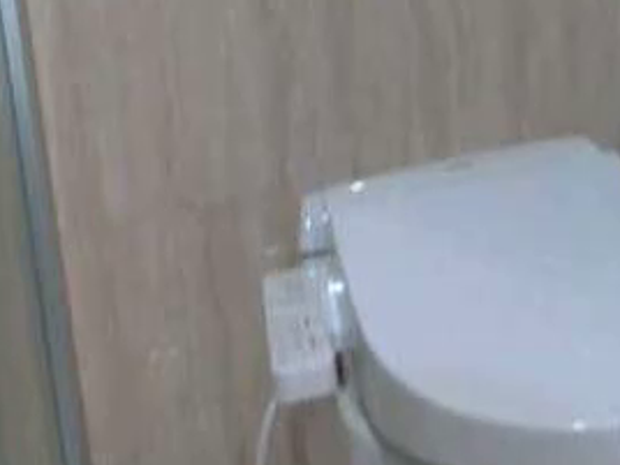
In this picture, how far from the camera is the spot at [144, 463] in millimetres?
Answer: Approx. 1075 millimetres
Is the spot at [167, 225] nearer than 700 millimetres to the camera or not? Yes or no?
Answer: No
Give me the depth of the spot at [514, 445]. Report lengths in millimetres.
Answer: Approx. 519 millimetres
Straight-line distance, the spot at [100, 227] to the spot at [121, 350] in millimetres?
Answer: Approx. 131 millimetres
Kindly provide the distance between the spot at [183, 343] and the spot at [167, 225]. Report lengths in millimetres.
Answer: Approx. 127 millimetres
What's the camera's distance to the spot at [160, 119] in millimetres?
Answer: Approx. 1052 millimetres
